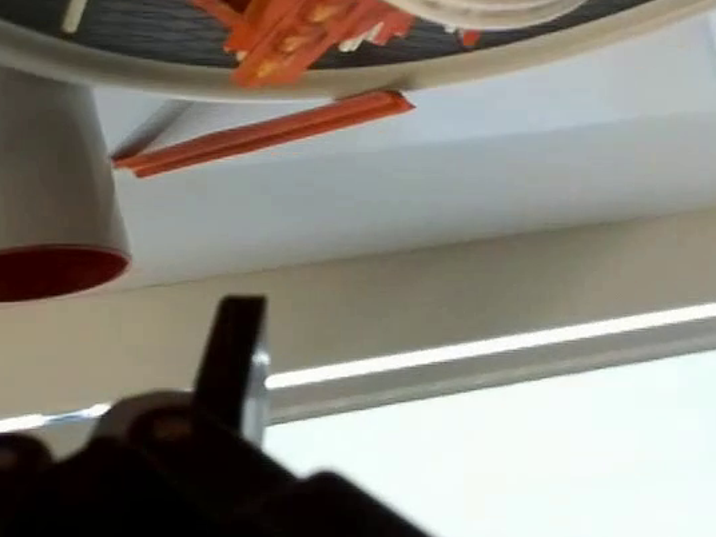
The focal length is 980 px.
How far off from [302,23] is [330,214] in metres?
0.468

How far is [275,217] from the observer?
0.803m

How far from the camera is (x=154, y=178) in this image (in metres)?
0.652

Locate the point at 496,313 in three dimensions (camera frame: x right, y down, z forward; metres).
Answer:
(0.146, 0.047, 1.042)

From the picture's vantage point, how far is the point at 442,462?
1067 millimetres

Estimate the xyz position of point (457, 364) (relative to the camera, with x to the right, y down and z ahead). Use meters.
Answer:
(0.108, 0.104, 1.076)

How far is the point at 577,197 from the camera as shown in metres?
0.930

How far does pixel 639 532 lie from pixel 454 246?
0.384 m

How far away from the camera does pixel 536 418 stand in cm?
110.0

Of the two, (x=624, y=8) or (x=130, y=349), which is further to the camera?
(x=130, y=349)

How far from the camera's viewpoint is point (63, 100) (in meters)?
0.418

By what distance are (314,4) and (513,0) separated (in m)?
0.111

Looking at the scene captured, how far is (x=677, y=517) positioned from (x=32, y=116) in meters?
0.928

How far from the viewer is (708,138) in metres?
0.821

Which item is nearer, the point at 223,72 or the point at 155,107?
the point at 223,72

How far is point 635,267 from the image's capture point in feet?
3.543

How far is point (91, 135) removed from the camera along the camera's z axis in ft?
1.407

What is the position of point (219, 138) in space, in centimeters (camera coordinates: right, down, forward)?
(-7.8, -7.3, 54.5)

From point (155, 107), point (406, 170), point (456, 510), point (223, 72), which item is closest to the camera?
point (223, 72)

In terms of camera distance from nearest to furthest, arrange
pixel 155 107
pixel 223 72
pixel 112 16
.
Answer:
pixel 112 16 < pixel 223 72 < pixel 155 107

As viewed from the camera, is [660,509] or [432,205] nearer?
[432,205]

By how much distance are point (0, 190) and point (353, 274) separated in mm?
628

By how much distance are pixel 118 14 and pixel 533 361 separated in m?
0.795
